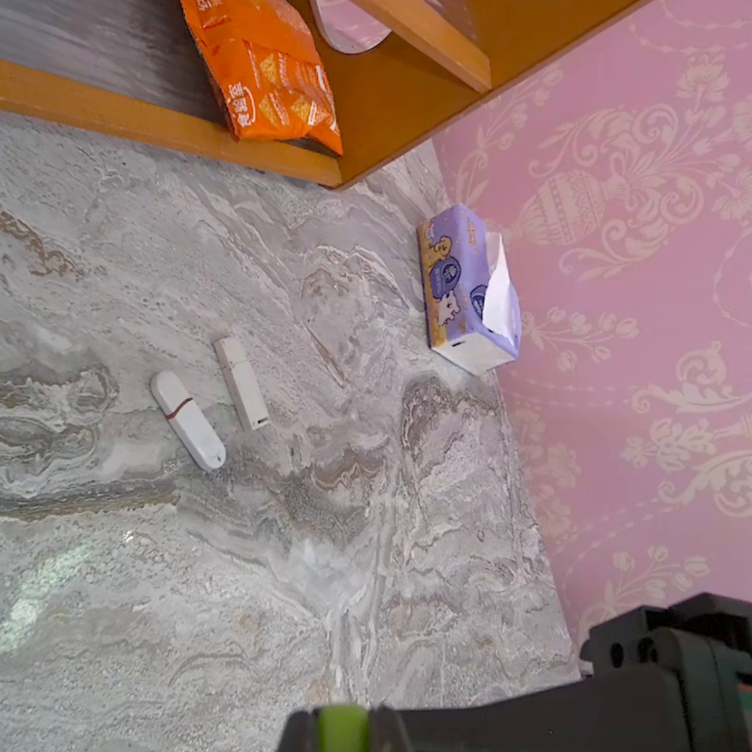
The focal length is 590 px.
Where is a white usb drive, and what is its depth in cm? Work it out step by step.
Position in the image: (171, 394)
Edges: (157, 374), (219, 467)
Apparent span = √((219 - 157)² + (467 - 374)²) = 112 px
Physical span ≈ 5.8 cm
Depth = focal length · physical span / apparent span = 590 · 5.8 / 112 = 30.6 cm
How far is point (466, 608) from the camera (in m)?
0.523
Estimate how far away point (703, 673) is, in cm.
13.5
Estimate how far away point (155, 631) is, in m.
0.288
